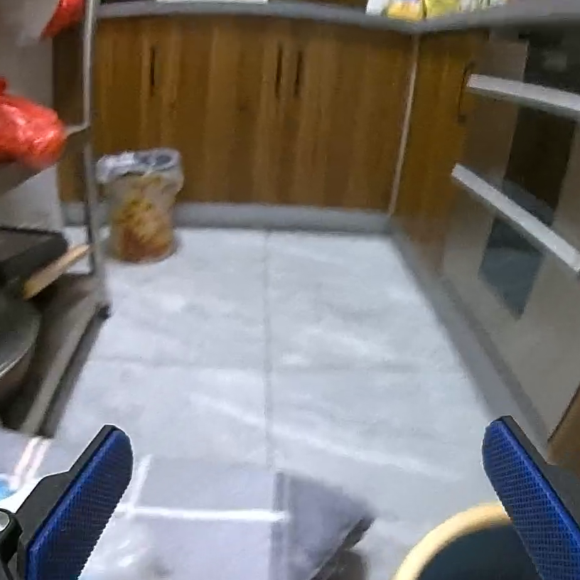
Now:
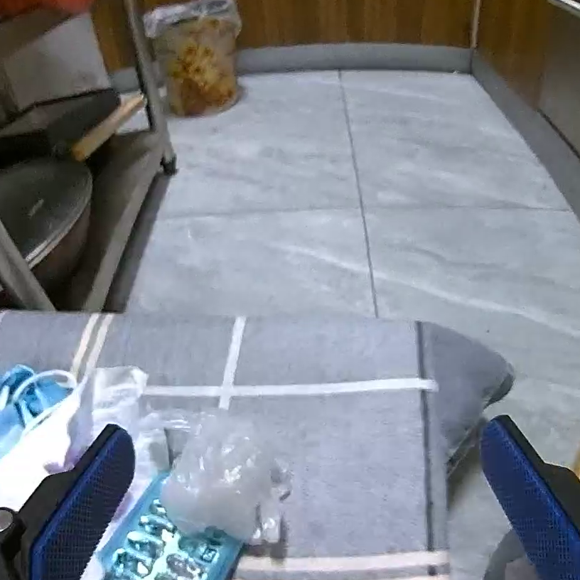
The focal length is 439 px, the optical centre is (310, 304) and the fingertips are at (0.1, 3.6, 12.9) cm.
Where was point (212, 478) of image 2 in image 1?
[114, 560]
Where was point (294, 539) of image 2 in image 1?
out of view
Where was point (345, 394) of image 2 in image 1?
[217, 519]
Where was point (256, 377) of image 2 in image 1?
[154, 500]
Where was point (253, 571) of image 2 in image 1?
out of view
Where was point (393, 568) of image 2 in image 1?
out of view
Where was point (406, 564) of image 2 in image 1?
out of view
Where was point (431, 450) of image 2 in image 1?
[281, 564]
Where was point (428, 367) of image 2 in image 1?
[284, 504]
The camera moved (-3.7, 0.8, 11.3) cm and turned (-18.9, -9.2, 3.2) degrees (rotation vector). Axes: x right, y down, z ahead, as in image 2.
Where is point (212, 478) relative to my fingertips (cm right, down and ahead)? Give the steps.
In image 1: (114, 560)
Lens distortion: too large to triangulate
Estimated depth ≈ 20.2 cm
Right of the camera ≈ -4.9 cm
Down from the camera ≈ 8.6 cm
Offset = (right, down, depth) - fingertips = (-4.9, 8.6, 20.2) - (0.1, 3.6, 12.9) = (-5.0, 5.0, 7.3) cm
Between the fingers? no
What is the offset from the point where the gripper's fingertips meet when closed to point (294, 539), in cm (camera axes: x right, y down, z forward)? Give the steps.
In image 1: out of view, so can't triangulate
Estimated depth ≈ 22.8 cm
Right of the camera ≈ -0.9 cm
Down from the camera ≈ 13.6 cm
Offset = (right, down, depth) - fingertips = (-0.9, 13.6, 22.8) - (0.1, 3.6, 12.9) = (-1.0, 10.0, 9.9) cm
Between the fingers? no
